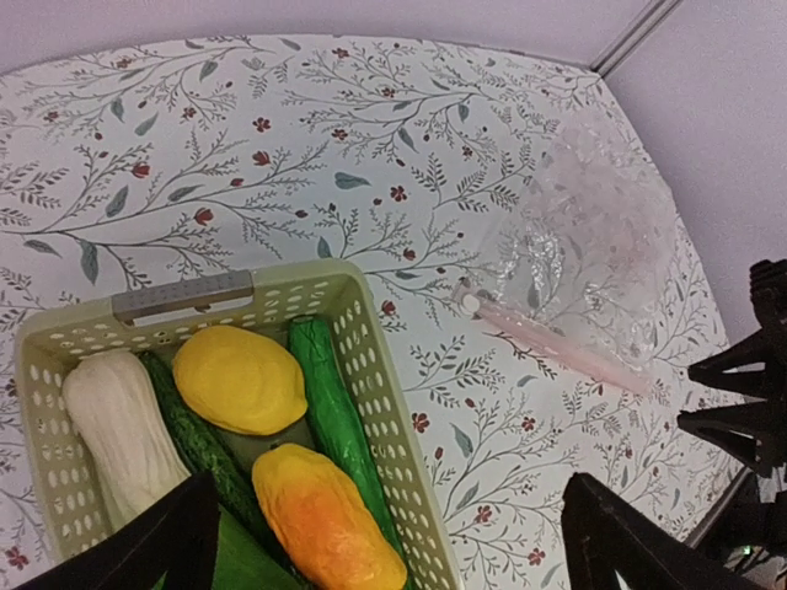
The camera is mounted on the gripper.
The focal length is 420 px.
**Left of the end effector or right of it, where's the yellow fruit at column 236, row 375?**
left

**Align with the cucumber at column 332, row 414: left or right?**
left

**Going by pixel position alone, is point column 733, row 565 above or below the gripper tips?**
below

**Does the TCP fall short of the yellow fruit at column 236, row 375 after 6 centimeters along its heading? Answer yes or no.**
yes

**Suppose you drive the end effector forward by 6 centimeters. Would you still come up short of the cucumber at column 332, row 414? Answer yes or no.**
yes

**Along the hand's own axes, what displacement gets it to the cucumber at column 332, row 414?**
3.8 centimeters left / 9.8 centimeters down / 13.8 centimeters forward

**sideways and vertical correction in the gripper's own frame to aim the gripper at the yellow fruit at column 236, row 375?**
8.6 centimeters left / 5.1 centimeters down

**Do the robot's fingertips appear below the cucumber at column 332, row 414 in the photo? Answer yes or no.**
yes

